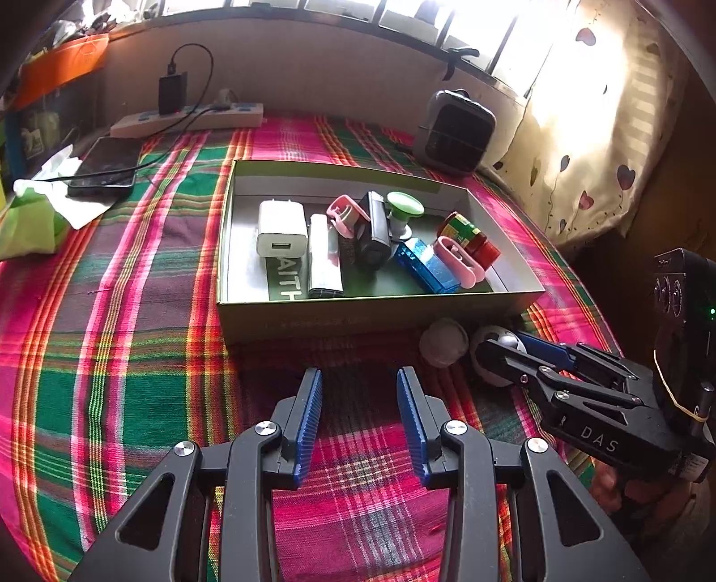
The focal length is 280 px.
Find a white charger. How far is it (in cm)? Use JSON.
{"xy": [279, 228], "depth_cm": 16.6}
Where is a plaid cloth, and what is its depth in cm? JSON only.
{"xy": [134, 313], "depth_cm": 12.4}
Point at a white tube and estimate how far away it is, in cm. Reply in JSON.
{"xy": [325, 259], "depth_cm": 17.6}
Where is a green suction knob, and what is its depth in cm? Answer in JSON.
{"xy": [403, 207], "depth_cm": 20.7}
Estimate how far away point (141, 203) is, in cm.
17.6
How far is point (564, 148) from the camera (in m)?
0.408
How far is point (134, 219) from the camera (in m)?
0.165
